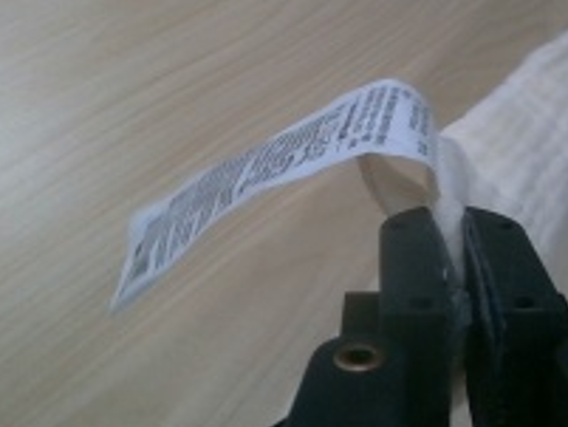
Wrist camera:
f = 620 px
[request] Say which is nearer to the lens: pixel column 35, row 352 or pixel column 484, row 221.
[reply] Pixel column 484, row 221
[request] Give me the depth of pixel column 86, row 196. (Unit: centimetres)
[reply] About 26.9 cm
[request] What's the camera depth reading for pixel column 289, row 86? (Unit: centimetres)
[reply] About 32.2 cm
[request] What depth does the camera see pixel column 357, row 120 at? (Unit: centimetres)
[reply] About 9.9 cm
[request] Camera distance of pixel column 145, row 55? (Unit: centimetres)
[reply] About 34.1 cm
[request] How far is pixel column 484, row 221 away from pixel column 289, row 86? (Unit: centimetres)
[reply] About 23.9 cm
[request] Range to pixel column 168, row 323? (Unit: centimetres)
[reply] About 22.5 cm
